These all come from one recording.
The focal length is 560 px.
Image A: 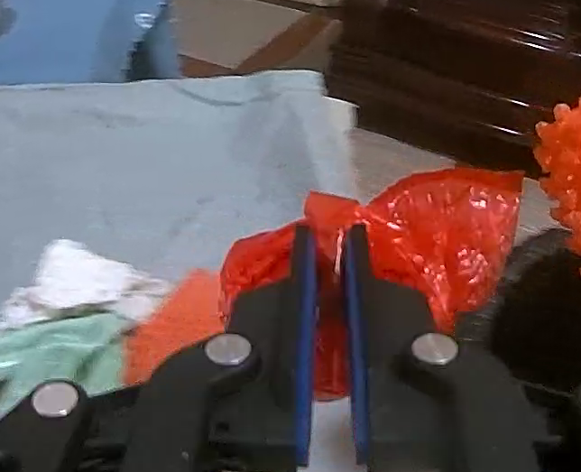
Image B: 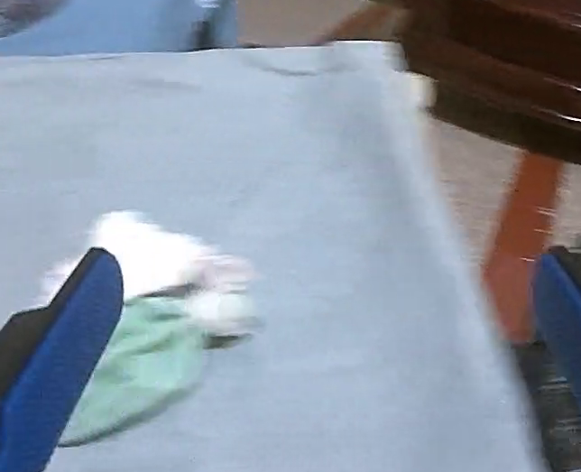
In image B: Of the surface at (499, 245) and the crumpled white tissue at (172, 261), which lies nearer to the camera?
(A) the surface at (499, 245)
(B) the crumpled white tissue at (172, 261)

(B) the crumpled white tissue at (172, 261)

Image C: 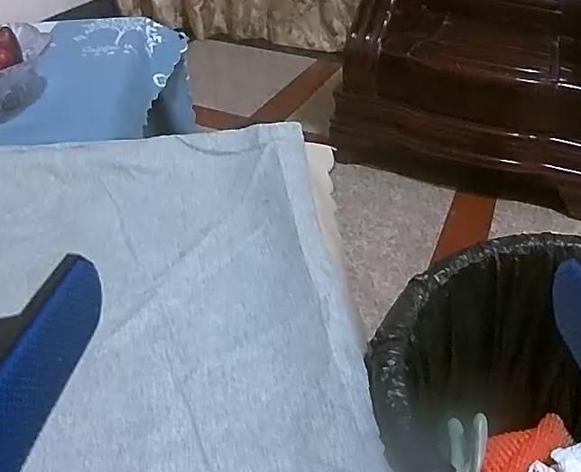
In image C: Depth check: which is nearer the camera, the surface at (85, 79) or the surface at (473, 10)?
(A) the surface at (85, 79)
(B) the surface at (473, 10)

(A) the surface at (85, 79)

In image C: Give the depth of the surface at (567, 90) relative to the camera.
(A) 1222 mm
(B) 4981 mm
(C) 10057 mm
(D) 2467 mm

(A) 1222 mm

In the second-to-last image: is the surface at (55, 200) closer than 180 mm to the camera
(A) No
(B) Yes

(A) No

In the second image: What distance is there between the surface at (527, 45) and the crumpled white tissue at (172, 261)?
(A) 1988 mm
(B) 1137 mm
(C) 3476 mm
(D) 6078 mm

(B) 1137 mm

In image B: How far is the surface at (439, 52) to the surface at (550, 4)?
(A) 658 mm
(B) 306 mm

(B) 306 mm

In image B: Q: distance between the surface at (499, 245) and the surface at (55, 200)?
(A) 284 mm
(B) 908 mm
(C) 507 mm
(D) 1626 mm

(B) 908 mm

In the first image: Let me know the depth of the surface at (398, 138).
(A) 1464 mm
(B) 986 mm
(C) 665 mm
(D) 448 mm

(A) 1464 mm

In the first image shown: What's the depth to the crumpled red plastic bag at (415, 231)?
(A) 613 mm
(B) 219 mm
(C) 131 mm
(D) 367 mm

(C) 131 mm

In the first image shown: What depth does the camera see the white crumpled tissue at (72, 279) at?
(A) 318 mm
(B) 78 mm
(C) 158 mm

(A) 318 mm

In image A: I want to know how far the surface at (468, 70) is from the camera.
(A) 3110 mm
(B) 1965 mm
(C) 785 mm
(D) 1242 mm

(D) 1242 mm

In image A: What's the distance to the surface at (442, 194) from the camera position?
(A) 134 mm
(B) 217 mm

(A) 134 mm

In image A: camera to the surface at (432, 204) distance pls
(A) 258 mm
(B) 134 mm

(B) 134 mm

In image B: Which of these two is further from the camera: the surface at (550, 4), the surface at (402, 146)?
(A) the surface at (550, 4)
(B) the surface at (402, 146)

(A) the surface at (550, 4)

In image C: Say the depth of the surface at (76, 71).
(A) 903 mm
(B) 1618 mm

(A) 903 mm

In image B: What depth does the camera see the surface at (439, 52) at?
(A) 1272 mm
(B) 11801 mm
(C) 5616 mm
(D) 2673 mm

(A) 1272 mm

